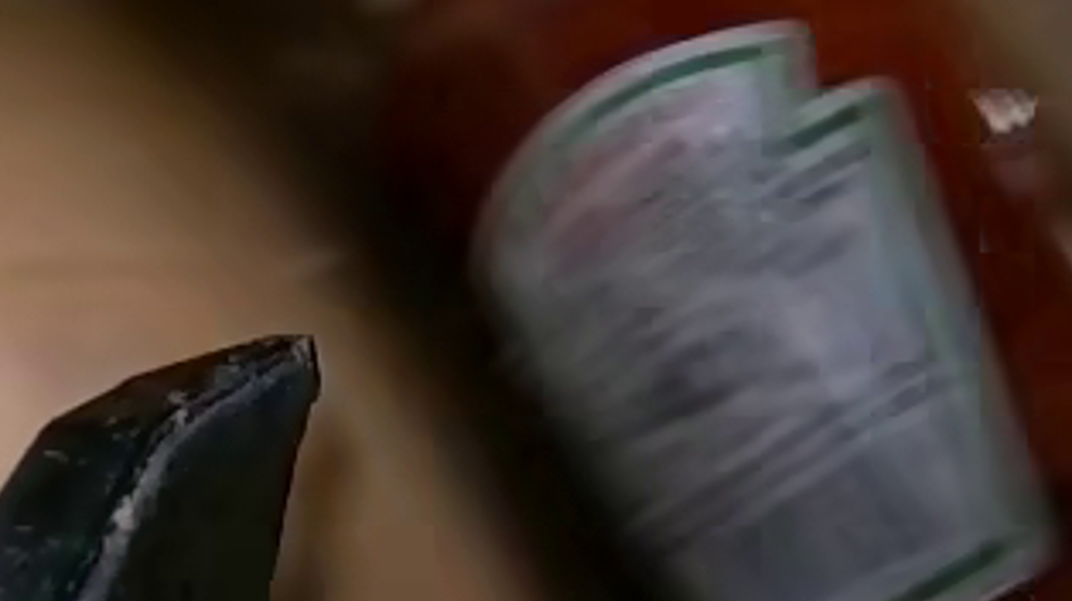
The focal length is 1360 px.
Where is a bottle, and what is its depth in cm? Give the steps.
Position in the image: (715, 151)
Edges: (607, 489), (1052, 230)
Size in the image = √((1052 − 607)² + (489 − 230)²) = 515 px
Actual size ≈ 4.7 cm
Distance = focal length × actual size / size in the image = 1360 × 4.7 / 515 = 12.4 cm
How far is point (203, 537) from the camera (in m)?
0.082
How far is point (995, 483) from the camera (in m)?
0.111
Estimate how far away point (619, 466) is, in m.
0.125
